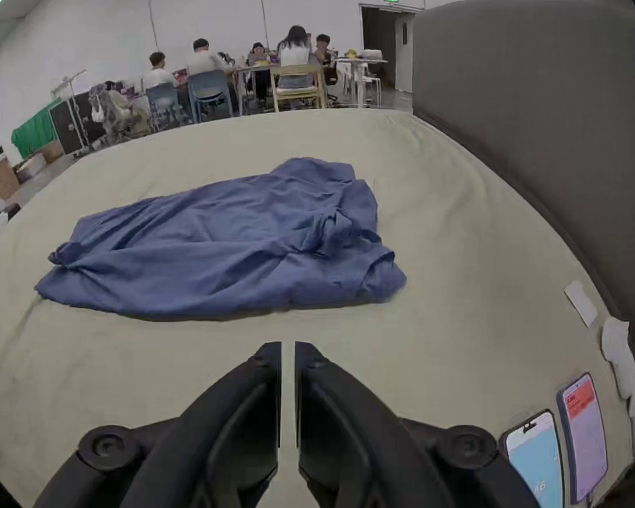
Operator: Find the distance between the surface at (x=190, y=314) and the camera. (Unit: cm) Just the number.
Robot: 27.3
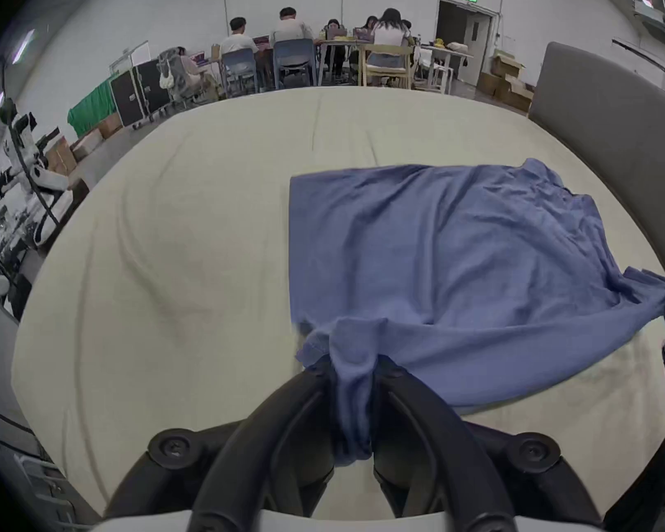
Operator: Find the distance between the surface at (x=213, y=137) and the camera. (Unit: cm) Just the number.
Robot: 58.3
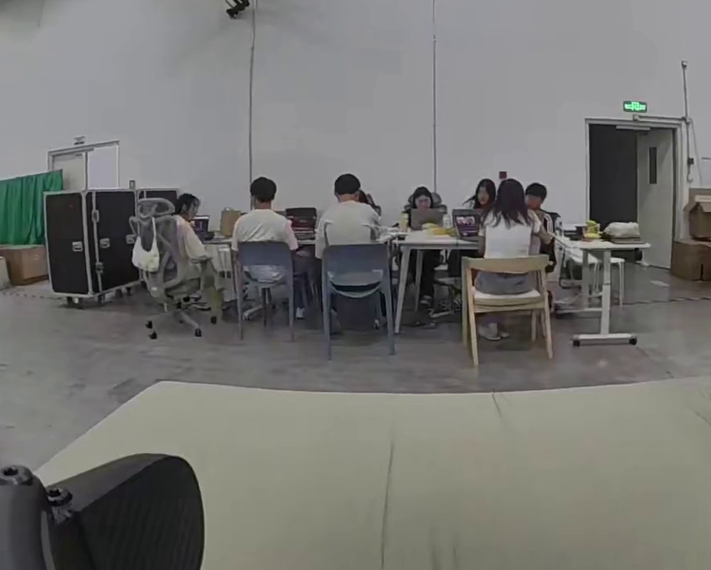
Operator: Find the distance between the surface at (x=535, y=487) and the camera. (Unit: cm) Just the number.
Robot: 88.0
